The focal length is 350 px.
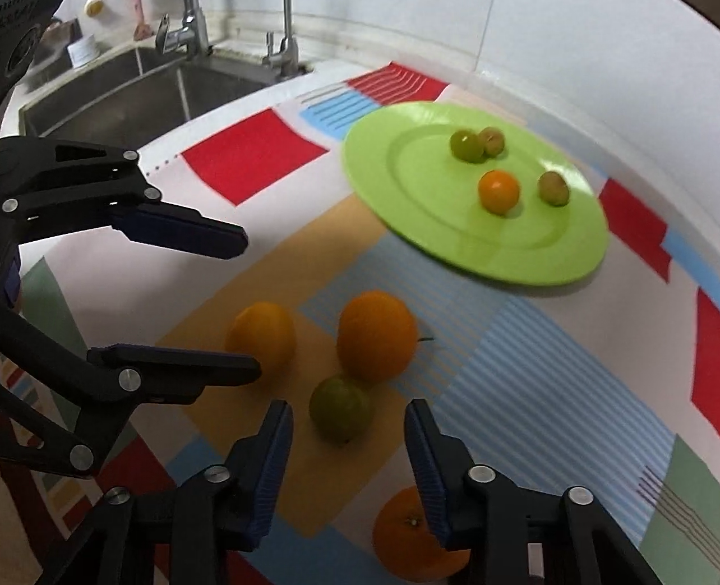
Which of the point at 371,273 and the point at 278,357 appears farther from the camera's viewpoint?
the point at 371,273

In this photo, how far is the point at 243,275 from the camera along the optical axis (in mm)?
191

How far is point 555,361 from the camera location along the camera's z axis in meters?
0.17

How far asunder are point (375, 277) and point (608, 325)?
0.539ft

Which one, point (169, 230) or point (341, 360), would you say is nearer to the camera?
point (169, 230)

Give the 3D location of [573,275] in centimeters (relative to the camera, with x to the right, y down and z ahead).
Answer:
(13.4, -1.3, 18.8)

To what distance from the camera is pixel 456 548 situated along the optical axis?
6.1cm

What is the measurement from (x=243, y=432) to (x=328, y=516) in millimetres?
54

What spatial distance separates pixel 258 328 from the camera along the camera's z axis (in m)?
0.14

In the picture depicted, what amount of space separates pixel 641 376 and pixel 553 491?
111mm

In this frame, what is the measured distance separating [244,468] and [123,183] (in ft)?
0.39

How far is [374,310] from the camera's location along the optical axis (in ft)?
0.47

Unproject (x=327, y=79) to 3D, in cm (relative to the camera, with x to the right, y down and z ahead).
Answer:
(-3.7, -26.1, 36.5)

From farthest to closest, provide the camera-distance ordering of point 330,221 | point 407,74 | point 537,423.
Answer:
point 407,74
point 330,221
point 537,423

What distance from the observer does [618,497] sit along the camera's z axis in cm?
12.9

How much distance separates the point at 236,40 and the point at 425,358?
664 millimetres

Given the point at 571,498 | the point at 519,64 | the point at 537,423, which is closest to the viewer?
the point at 571,498

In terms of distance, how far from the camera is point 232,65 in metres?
0.44

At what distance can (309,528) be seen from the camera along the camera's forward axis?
0.12m

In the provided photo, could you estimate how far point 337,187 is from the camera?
239 mm

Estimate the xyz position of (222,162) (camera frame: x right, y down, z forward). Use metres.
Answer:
(-0.106, -0.104, 0.244)

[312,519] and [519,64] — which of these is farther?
[519,64]

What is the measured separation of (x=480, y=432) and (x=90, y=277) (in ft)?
0.83
